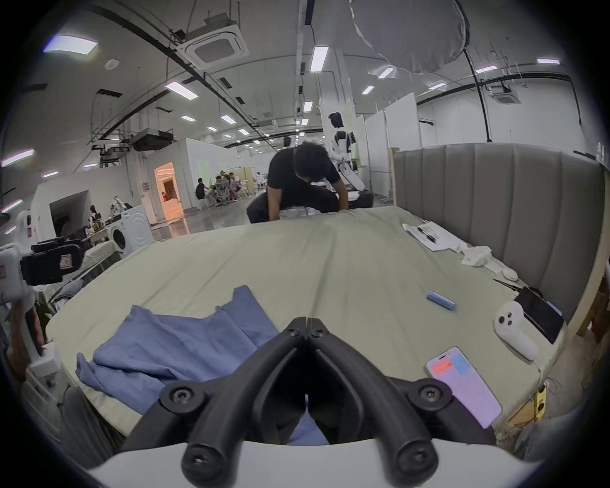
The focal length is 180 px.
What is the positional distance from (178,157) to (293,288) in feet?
25.863

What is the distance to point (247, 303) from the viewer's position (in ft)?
1.294

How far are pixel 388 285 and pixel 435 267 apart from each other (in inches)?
6.58

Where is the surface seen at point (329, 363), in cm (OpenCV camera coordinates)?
(1.1, 5.3, 6.9)

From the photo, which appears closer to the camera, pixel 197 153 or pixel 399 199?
pixel 399 199

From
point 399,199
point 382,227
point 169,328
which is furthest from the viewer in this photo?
point 399,199

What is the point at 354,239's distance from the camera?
66.3 centimetres

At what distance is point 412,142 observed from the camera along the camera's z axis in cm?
206.9

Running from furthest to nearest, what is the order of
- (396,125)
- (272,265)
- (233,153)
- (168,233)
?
(233,153) > (168,233) > (396,125) > (272,265)

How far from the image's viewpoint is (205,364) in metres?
0.239

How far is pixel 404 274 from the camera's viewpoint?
417mm

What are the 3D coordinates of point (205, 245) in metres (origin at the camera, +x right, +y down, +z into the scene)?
(-0.521, 0.003, 0.862)

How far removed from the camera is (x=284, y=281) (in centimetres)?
47.4

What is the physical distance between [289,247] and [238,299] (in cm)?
31.0

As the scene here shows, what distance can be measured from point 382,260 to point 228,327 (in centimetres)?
43.4

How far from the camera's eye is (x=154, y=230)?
4657 mm

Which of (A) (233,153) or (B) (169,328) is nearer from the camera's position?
(B) (169,328)

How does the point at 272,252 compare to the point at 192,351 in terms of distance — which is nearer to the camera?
the point at 192,351

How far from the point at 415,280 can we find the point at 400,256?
12.2 centimetres

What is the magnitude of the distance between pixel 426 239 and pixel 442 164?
1.061ft

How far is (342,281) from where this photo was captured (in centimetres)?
43.6

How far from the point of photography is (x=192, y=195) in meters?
6.062

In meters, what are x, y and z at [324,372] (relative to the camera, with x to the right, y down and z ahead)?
(0.009, 0.061, 0.072)
